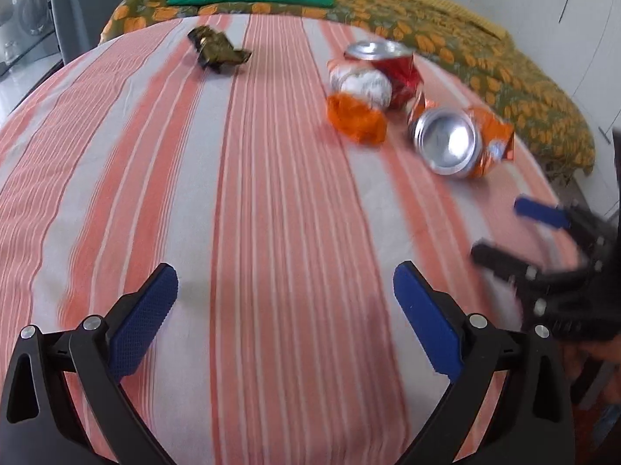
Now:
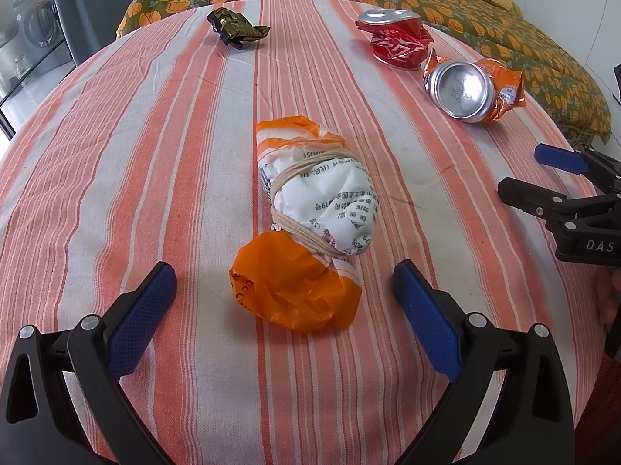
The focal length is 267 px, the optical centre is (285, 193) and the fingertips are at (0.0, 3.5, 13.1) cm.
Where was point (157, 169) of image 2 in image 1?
[119, 209]
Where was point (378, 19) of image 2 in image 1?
[367, 54]
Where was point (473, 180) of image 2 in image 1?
[447, 242]
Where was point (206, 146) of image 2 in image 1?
[169, 191]
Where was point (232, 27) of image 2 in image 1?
[211, 50]
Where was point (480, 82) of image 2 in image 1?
[468, 135]
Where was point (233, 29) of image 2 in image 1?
[212, 53]
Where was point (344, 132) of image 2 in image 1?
[315, 186]
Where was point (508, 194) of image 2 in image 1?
[481, 258]
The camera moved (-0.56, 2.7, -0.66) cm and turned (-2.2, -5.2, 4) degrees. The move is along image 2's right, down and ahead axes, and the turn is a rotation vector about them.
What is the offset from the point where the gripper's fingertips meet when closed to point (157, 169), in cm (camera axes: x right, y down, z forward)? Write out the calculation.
Same point in image 1: (119, 209)
Lens distortion: too large to triangulate
Estimated depth ≈ 14.7 cm
Right of the camera ≈ -7.7 cm
Down from the camera ≈ -1.4 cm
From the fingertips = (right, down, depth) − fingertips = (-7.7, -1.4, 14.7) − (0.0, 3.5, 13.1) = (-7.7, -4.9, 1.6) cm
If I closed now, would that point be between the fingertips? no
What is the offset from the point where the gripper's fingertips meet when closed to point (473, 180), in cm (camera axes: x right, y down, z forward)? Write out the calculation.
Same point in image 1: (447, 242)
Lens distortion: too large to triangulate
Estimated depth ≈ 14.5 cm
Right of the camera ≈ 12.5 cm
Down from the camera ≈ -0.9 cm
From the fingertips = (right, down, depth) − fingertips = (12.5, -0.9, 14.5) − (0.0, 3.5, 13.1) = (12.5, -4.4, 1.4) cm
If I closed now, would that point be between the fingertips? no
